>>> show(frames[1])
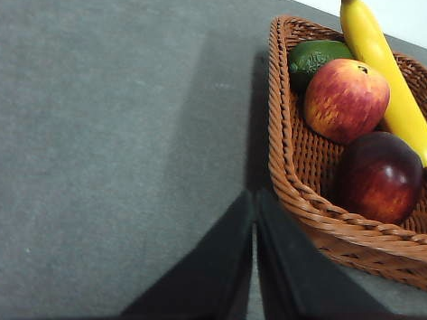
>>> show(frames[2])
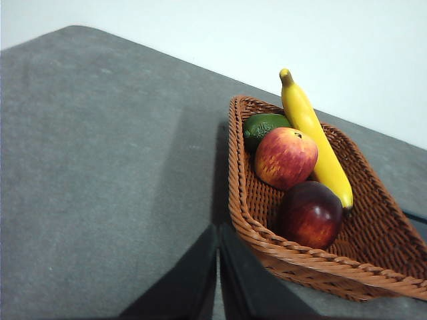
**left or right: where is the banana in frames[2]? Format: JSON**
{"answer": "right"}

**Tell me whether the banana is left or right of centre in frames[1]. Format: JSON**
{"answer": "right"}

